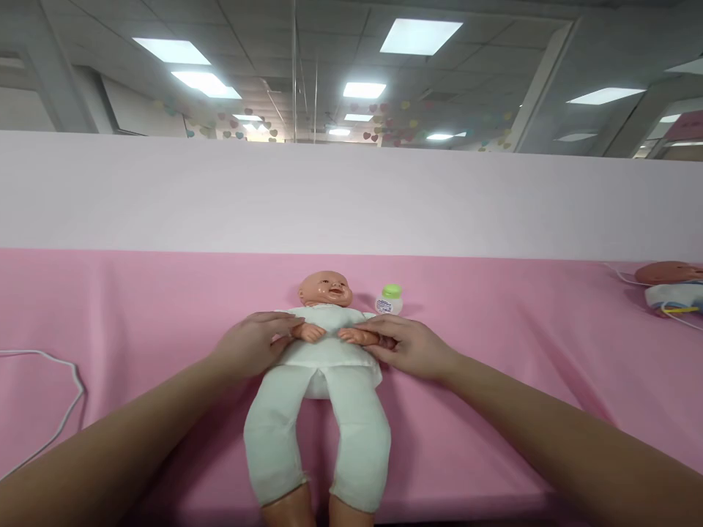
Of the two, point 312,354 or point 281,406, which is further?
point 312,354

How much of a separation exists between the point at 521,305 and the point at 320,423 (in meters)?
0.587

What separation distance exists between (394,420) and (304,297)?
287mm

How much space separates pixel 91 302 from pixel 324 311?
57.5 centimetres

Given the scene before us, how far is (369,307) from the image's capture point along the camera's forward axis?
1.855 feet

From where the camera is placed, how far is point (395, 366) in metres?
0.337

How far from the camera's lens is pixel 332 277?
1.608 ft

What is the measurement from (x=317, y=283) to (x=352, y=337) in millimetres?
170

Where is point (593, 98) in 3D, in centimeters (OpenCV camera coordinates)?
(170.1, -155.6, 187.9)

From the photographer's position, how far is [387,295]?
51.6cm

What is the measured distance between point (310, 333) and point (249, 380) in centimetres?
11.2

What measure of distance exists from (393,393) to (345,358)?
102mm

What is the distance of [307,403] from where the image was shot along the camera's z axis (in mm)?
323

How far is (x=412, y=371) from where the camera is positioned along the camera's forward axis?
1.069ft

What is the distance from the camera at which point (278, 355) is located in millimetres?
342

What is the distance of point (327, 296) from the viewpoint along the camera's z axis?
1.486 feet

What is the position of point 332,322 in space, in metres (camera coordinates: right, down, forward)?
(-0.035, 0.141, 0.417)

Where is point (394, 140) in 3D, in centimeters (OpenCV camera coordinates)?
(35.8, -142.1, 208.6)

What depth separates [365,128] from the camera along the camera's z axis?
4576mm
